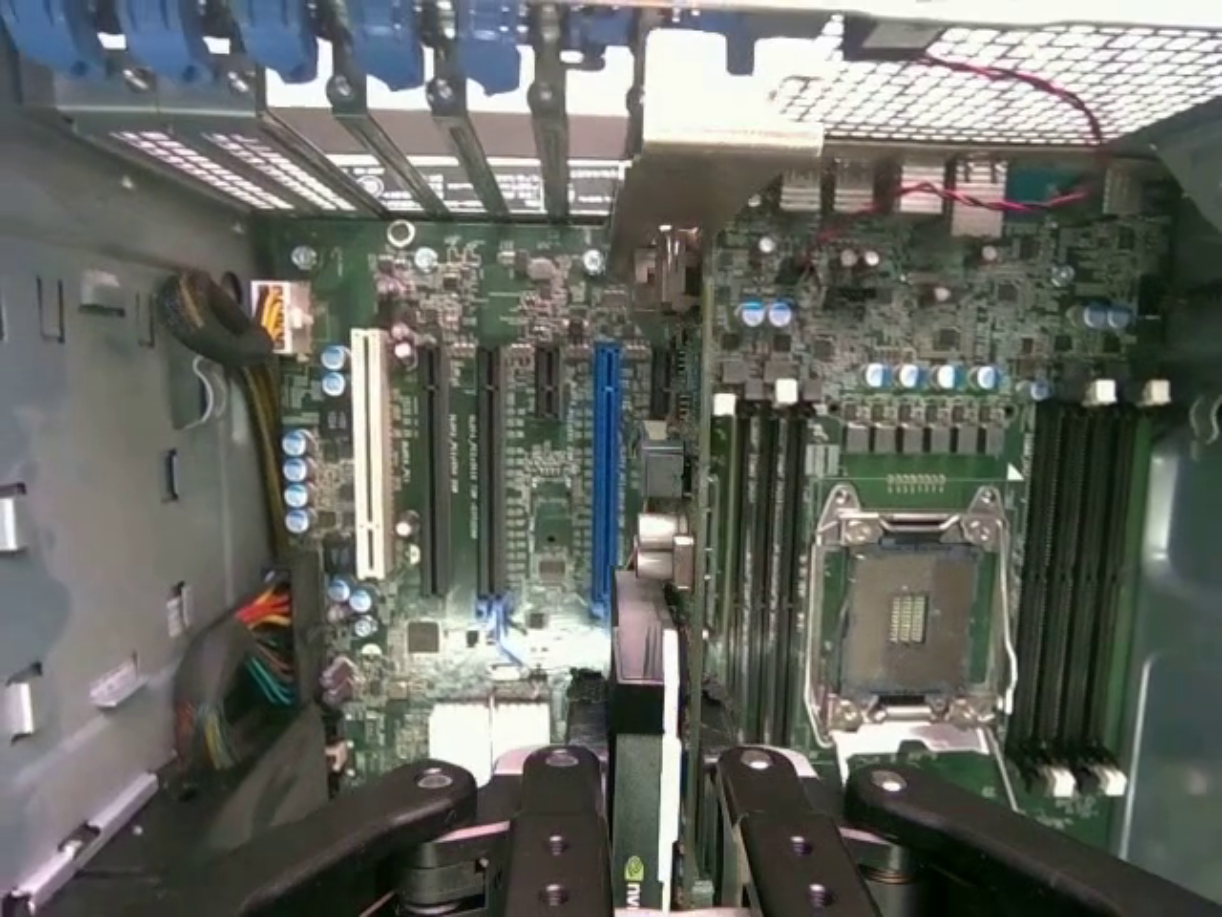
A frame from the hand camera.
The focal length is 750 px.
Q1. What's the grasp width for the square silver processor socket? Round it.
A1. Best guess: 7 centimeters.

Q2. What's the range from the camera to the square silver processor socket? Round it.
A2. The camera is 28 centimeters from the square silver processor socket.

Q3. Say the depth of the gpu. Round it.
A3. Around 12 centimeters.

